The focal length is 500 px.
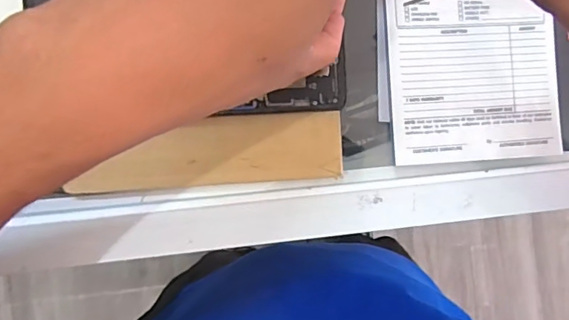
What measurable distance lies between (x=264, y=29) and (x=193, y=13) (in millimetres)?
27

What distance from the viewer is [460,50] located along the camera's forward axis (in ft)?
0.95

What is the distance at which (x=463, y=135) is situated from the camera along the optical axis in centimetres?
29.0

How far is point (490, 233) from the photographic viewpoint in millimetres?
1342

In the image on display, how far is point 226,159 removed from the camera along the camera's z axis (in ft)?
1.00

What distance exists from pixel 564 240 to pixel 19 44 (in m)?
1.49

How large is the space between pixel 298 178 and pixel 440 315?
116 millimetres

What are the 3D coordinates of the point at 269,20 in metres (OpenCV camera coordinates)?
(-0.005, -0.055, 0.198)

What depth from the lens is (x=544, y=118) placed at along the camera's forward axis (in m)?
0.29

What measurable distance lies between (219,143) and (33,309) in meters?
1.27

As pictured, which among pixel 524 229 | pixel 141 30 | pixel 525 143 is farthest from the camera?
pixel 524 229

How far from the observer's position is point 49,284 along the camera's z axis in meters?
1.38

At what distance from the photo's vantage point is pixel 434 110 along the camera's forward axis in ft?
0.95

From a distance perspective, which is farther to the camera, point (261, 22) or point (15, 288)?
point (15, 288)

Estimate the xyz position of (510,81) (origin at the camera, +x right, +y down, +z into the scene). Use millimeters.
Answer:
(139, -49, 288)

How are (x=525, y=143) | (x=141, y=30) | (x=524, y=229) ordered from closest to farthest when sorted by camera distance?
(x=141, y=30)
(x=525, y=143)
(x=524, y=229)

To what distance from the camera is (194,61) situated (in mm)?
190

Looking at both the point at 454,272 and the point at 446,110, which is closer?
the point at 446,110

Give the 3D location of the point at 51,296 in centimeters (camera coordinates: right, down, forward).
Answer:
(-56.7, 34.0, 138.2)

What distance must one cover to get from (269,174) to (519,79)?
0.17 meters

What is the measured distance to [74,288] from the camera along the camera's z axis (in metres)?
1.40

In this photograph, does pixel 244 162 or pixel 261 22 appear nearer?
pixel 261 22

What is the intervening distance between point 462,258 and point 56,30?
52.70 inches
